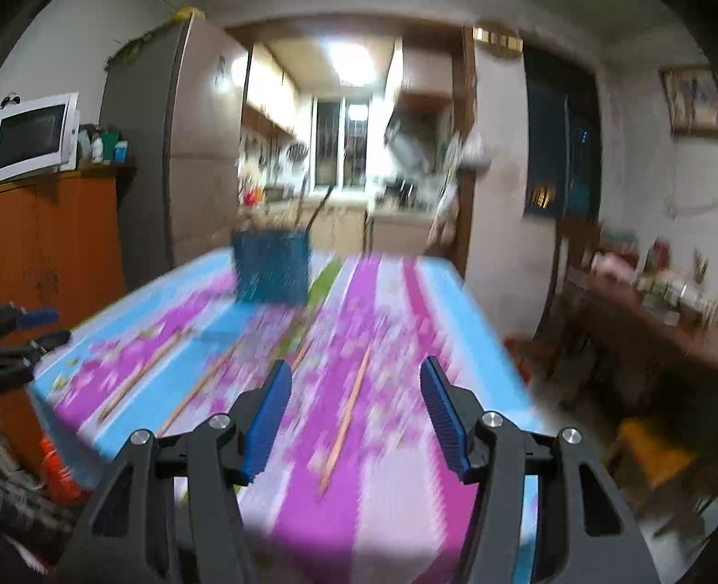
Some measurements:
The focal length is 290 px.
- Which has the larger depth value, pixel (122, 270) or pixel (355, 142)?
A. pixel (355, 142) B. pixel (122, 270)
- A
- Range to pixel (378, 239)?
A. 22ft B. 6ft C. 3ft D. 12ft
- B
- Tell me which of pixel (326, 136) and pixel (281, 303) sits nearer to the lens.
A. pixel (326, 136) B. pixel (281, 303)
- B
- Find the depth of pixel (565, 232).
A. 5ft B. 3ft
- A
